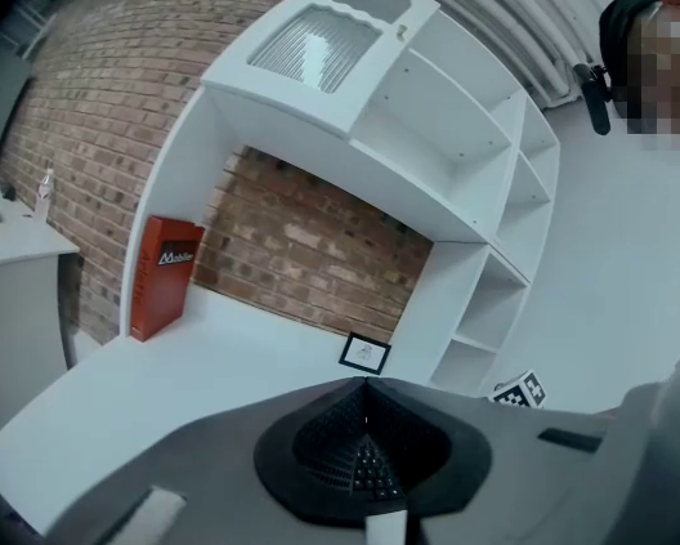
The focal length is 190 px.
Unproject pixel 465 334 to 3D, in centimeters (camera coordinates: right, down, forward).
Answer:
(47.8, 23.7, 63.5)

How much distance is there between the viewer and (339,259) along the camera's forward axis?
0.662 metres

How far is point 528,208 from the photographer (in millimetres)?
534

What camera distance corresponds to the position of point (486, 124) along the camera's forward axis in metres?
0.383

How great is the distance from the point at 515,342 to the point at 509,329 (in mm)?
325

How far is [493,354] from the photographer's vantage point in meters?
0.502

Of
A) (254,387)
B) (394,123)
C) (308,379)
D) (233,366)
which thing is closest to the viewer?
(254,387)

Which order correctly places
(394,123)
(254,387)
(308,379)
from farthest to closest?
(394,123), (308,379), (254,387)

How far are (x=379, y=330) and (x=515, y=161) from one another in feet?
2.429

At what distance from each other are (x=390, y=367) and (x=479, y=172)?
708 mm

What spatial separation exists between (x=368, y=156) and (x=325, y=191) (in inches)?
12.28

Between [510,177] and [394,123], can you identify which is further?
[394,123]

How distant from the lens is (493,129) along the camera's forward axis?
0.381 meters

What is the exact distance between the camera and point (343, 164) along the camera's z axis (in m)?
0.402

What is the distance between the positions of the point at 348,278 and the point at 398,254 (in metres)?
0.209

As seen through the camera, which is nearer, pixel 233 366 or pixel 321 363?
pixel 233 366

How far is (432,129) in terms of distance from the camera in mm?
520

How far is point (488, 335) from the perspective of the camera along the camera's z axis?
0.545m

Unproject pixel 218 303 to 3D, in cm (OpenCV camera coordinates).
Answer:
(-35.8, 8.7, 52.9)

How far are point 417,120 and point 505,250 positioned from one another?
1.602 feet

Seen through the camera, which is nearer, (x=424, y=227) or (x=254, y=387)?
(x=254, y=387)

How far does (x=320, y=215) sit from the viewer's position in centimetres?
62.8

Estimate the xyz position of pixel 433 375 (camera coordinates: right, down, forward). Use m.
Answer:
(0.383, 0.432, 0.693)
